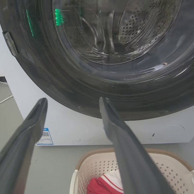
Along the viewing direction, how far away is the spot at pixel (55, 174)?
0.468 m
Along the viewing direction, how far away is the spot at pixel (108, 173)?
0.434 m
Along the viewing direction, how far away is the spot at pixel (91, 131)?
0.476 m
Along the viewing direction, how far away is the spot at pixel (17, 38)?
0.232 m
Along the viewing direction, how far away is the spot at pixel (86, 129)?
0.464 m
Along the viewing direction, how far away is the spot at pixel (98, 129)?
0.470 m
